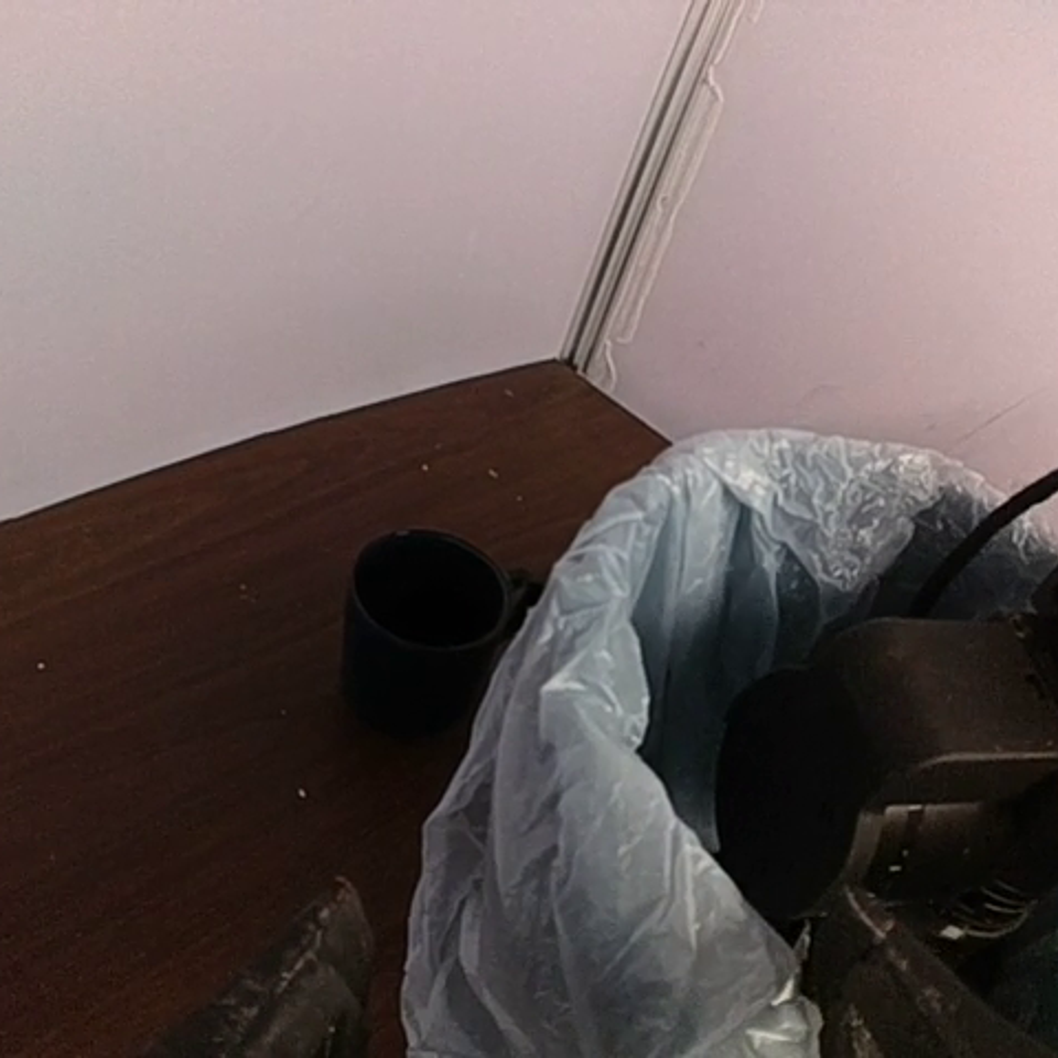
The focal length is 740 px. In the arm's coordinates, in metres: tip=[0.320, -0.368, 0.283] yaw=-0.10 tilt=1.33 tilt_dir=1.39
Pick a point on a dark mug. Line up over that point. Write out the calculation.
Dark mug: pixel (430, 605)
Going straight down, the gripper lands at: (578, 952)
Gap right in the image ≈ -0.033 m
Gap up in the image ≈ 0.285 m
Image right, in the arm's axes = (cos(yaw), sin(yaw)) = (cos(-0.10), sin(-0.10)) = (0.995, -0.100)
Image up, in the arm's axes = (-sin(yaw), cos(yaw)) = (0.100, 0.995)
Move = gap right × image right + gap up × image up = -0.033 × (0.995, -0.100) + 0.285 × (0.100, 0.995) = (-0.004, 0.287) m
Goal = tip + move = (0.320, -0.368) + (-0.004, 0.287) = (0.316, -0.081) m
Distance to move = √((-0.004)² + 0.287²) = 0.287 m
Lined up already (within 0.02 m)? 0.287 ≥ 0.02, so no
